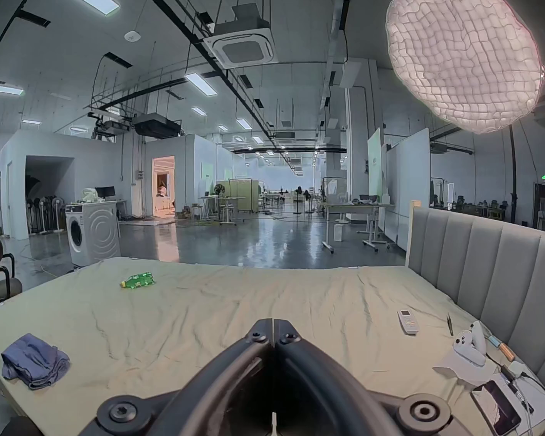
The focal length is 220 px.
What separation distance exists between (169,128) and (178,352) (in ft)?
25.461

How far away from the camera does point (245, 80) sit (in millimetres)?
6771

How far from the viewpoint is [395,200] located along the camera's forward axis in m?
3.526

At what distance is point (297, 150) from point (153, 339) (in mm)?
7550

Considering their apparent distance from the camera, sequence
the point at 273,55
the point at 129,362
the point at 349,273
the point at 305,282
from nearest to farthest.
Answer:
the point at 129,362 < the point at 305,282 < the point at 349,273 < the point at 273,55

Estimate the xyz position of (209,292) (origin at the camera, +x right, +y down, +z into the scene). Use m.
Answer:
(-0.273, 0.318, 0.876)

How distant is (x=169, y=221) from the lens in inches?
251.43

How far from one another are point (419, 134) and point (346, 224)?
3.554 m

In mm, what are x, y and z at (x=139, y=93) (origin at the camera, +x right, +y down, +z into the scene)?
(-3514, -3326, 4519)

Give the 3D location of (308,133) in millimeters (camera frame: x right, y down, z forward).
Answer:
(1356, -3173, 7770)

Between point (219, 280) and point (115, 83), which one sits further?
point (115, 83)

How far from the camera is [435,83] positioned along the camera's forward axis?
0.800m

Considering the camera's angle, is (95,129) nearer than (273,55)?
No

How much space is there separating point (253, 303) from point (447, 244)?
0.848 meters

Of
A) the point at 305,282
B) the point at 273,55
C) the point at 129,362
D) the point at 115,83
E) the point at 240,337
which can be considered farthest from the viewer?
the point at 115,83

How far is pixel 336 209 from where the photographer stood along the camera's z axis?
3.218 meters

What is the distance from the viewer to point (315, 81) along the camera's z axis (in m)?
6.664

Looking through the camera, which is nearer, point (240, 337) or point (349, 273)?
point (240, 337)

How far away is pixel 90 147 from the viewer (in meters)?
5.369

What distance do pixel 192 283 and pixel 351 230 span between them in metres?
4.511

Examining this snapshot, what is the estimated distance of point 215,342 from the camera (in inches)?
21.71

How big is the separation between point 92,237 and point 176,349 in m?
2.575

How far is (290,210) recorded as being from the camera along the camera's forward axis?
730.3 cm
